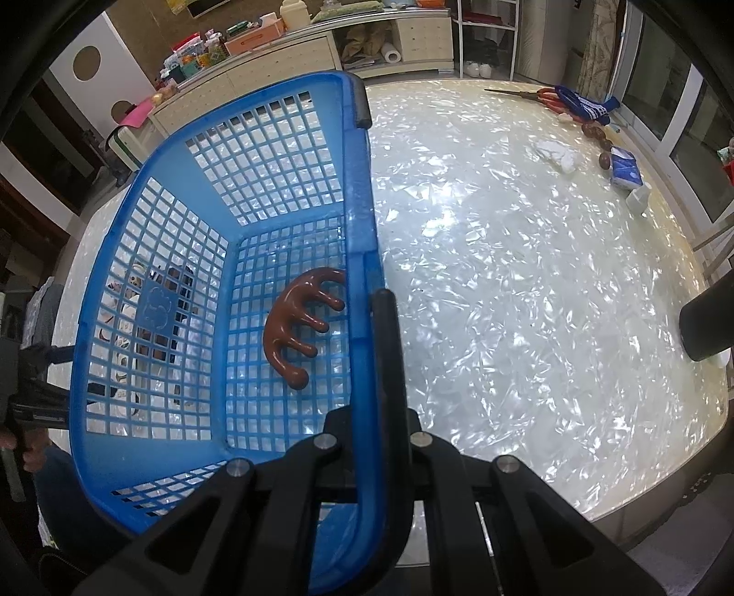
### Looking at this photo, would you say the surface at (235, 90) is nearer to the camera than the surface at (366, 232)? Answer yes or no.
no

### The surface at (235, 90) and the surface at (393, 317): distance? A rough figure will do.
171 centimetres

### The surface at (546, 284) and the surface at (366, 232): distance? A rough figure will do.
19 centimetres

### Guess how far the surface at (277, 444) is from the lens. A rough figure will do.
19 centimetres

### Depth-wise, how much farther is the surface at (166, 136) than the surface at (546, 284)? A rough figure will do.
98 centimetres

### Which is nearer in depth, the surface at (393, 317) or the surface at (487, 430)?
the surface at (393, 317)

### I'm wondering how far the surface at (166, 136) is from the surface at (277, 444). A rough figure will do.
199 centimetres

